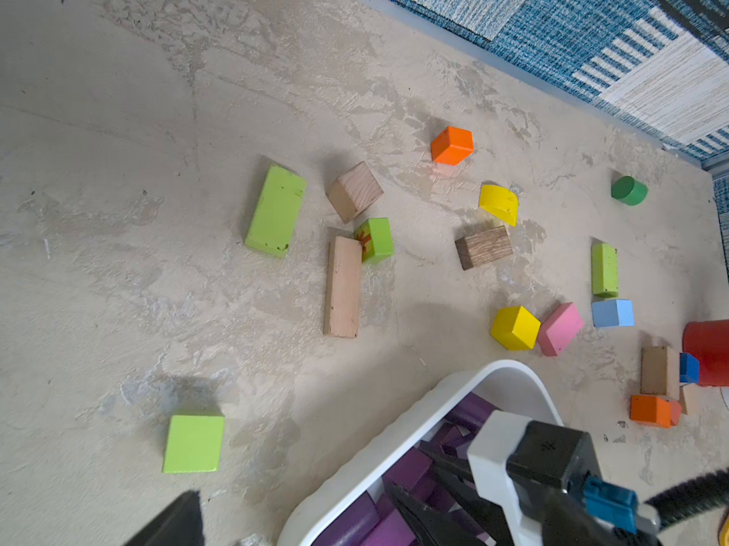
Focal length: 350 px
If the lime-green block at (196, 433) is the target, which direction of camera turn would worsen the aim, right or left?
right

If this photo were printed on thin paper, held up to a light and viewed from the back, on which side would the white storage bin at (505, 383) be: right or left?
left

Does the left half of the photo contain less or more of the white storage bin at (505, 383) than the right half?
less

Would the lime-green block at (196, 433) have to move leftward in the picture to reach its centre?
no

